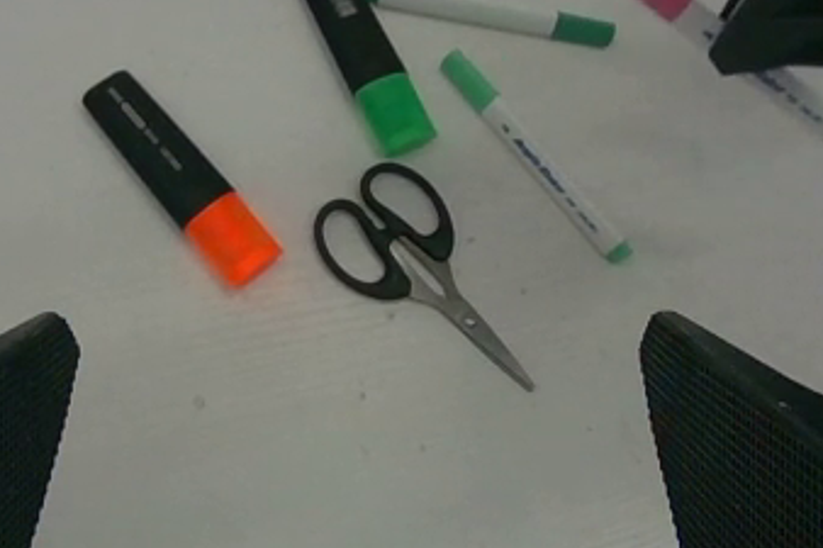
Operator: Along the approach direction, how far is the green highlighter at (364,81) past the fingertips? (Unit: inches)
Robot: The green highlighter at (364,81) is 9.6 in ahead.
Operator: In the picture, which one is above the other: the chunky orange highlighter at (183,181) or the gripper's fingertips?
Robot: In the picture, the chunky orange highlighter at (183,181) is above the gripper's fingertips.
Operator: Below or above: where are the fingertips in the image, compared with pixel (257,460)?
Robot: In the image, the fingertips are above pixel (257,460).
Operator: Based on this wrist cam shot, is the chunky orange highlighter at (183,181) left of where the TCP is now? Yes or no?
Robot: Yes
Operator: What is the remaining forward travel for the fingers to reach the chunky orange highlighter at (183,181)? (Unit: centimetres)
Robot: 19.0 cm from the fingertips.
